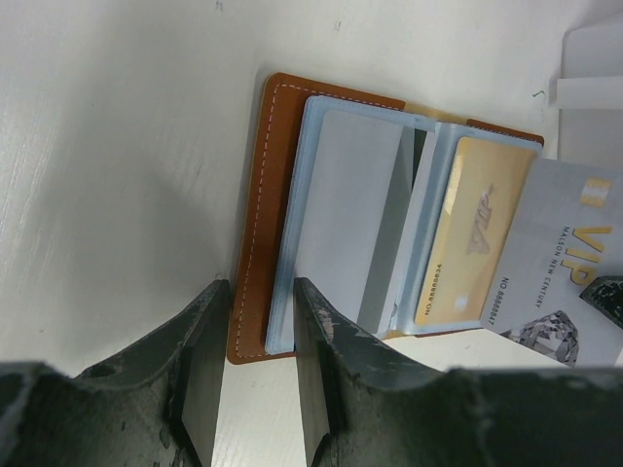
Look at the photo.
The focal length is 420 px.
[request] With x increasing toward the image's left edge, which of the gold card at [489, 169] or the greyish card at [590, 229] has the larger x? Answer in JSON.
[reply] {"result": "the gold card"}
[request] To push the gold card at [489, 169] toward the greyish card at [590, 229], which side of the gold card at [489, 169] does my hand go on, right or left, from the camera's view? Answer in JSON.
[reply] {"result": "left"}
